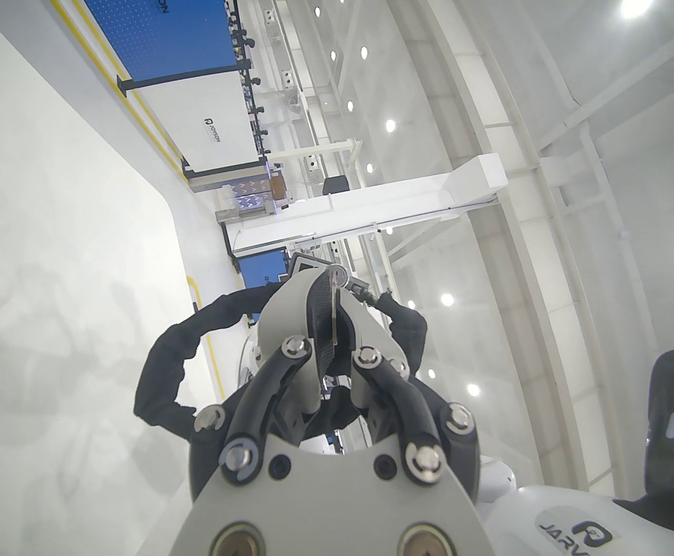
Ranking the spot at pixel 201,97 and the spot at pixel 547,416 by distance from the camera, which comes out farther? spot at pixel 547,416
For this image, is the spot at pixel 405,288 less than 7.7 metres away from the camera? Yep
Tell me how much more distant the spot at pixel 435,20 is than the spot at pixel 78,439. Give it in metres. 3.52
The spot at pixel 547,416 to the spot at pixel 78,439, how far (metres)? 5.36
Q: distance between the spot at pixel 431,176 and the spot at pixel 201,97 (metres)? 3.48
